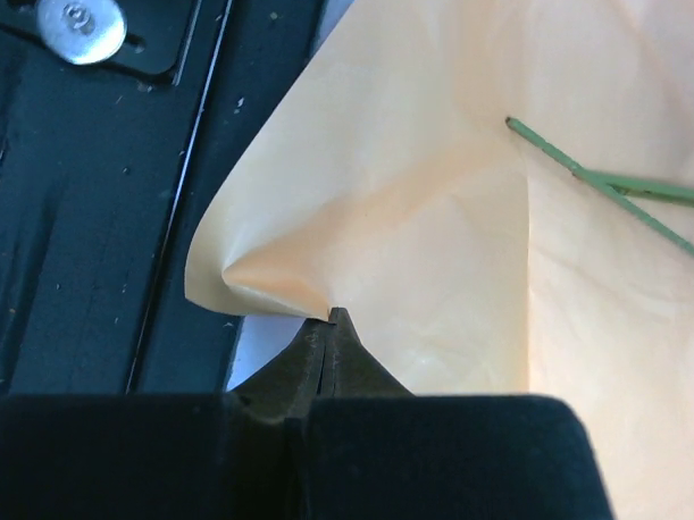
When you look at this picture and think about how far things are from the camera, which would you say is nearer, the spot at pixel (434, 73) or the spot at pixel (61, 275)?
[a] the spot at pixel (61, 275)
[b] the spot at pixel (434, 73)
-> a
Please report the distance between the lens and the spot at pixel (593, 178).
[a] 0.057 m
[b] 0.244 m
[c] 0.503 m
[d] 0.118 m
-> b
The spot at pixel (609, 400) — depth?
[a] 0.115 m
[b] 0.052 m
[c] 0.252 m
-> c
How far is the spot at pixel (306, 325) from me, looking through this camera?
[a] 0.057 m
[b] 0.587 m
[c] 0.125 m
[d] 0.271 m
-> c
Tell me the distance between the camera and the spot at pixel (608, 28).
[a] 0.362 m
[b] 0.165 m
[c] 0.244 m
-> c
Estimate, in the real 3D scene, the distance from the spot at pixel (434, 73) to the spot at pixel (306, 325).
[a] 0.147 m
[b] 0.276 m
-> a
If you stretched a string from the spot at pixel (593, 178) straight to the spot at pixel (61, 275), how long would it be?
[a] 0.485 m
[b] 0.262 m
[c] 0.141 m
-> b
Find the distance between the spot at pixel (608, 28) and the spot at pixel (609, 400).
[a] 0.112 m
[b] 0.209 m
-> b
